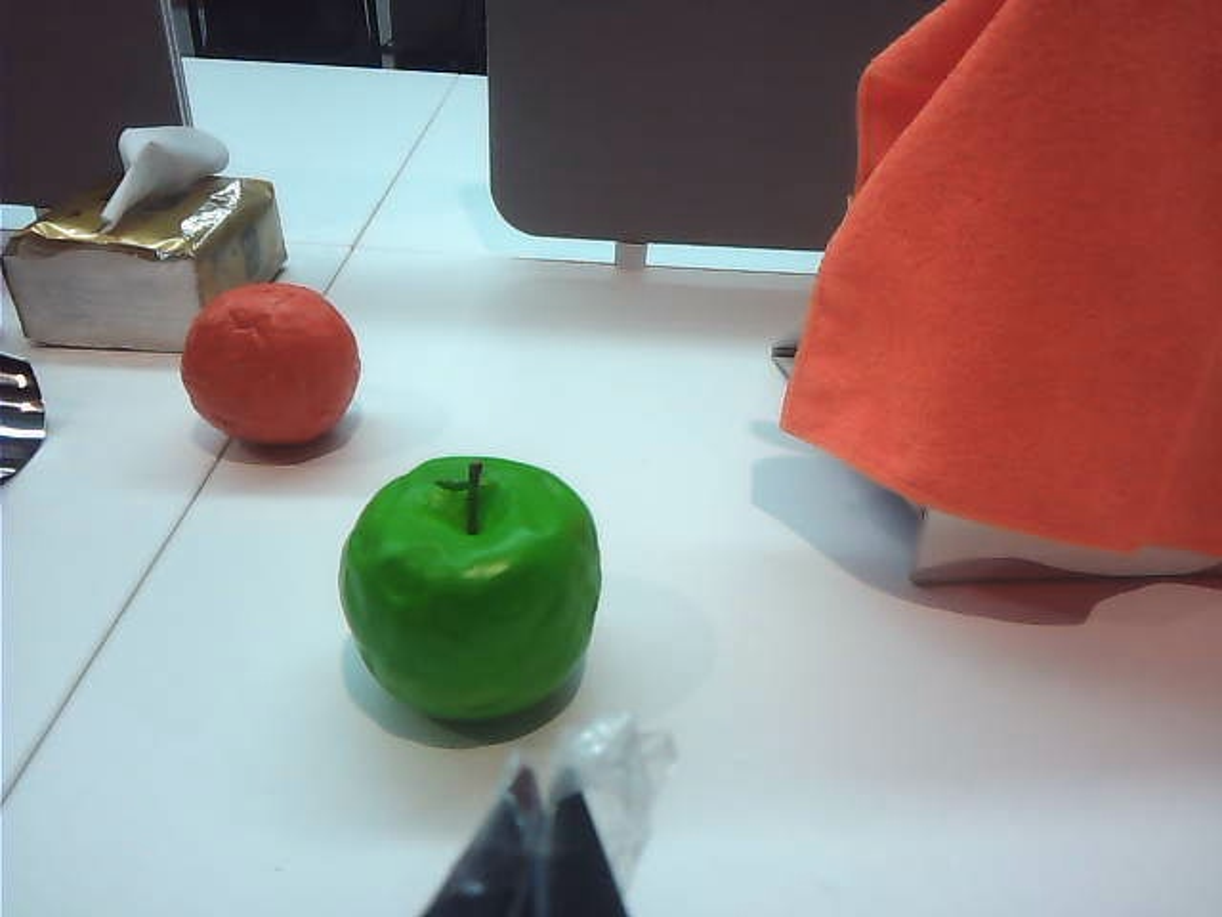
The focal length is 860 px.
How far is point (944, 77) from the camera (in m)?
0.292
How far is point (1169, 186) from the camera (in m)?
0.272
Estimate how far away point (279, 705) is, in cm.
27.9
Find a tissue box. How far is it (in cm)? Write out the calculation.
Pixel: (125, 287)
Edge pixels: (138, 211), (155, 349)
Size in the image = √((155 − 138)² + (349 − 211)²) = 139 px
Actual size ≈ 7.4 cm
Depth = focal length × actual size ÷ size in the image = 860 × 7.4 ÷ 139 = 45.8 cm
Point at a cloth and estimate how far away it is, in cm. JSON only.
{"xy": [1012, 348], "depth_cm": 29.1}
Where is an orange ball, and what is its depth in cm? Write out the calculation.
Pixel: (270, 354)
Edge pixels: (270, 283), (270, 444)
Size in the image = 444 − 283 = 161 px
Actual size ≈ 7.0 cm
Depth = focal length × actual size ÷ size in the image = 860 × 7.0 ÷ 161 = 37.4 cm
